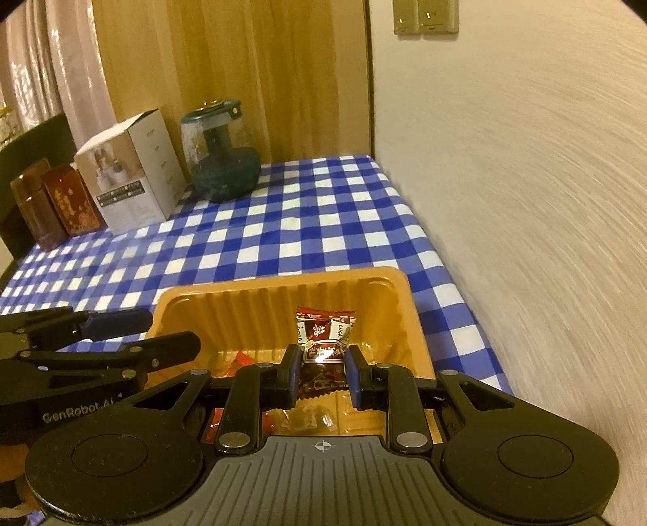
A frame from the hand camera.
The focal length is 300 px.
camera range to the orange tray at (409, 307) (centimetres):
21.2
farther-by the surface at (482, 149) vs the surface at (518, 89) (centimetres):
7.1
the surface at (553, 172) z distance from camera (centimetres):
14.1
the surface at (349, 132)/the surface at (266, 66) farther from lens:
surface at (349, 132)
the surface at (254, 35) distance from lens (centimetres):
39.1
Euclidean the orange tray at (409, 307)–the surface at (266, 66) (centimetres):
48.5
